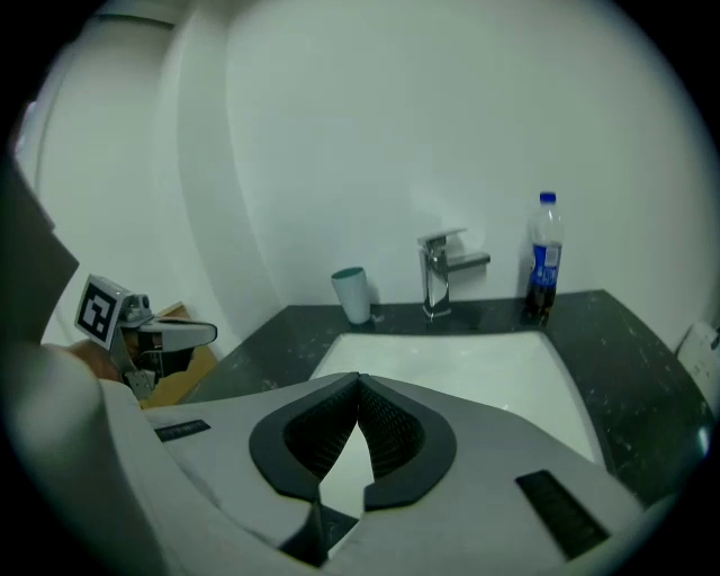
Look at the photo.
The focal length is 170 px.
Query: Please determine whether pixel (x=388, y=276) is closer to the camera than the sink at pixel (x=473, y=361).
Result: Nope.
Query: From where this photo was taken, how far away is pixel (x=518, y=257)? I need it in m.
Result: About 0.311 m.
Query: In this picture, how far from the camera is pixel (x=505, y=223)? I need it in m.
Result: About 0.295 m.
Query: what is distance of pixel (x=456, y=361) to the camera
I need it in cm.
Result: About 26.5 cm.
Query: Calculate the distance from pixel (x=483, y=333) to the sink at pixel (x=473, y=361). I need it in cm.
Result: About 7.3 cm.
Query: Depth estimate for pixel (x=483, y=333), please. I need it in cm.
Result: About 29.3 cm.
